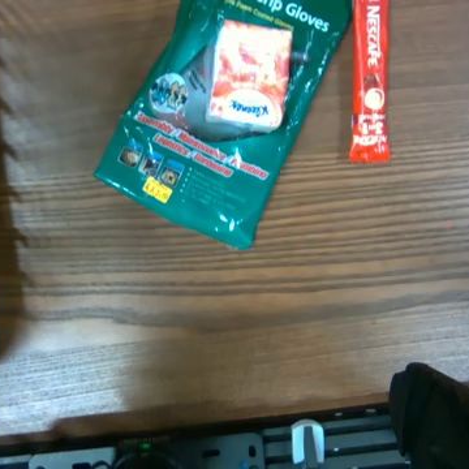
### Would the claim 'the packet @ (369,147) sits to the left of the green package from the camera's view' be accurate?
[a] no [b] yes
a

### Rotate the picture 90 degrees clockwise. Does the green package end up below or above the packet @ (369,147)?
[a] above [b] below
a

